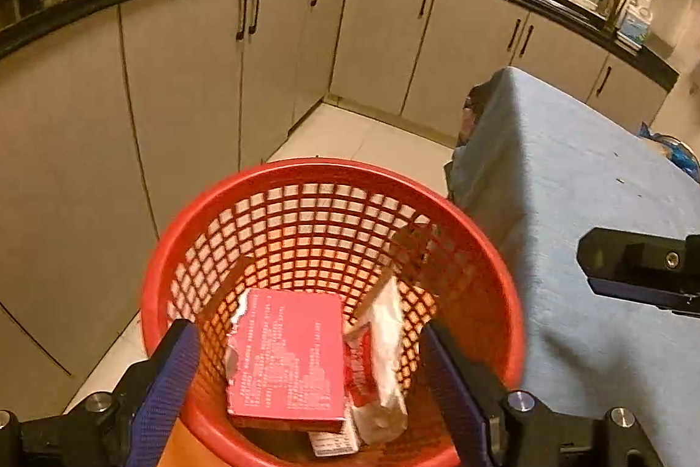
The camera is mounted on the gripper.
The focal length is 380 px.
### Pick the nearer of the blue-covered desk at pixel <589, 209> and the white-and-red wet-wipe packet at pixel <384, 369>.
the white-and-red wet-wipe packet

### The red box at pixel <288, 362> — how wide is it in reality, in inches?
about 3.1in

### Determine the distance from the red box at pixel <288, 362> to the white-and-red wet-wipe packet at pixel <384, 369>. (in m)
about 0.067m

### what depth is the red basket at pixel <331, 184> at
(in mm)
about 264mm

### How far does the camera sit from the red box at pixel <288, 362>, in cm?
about 23.7cm

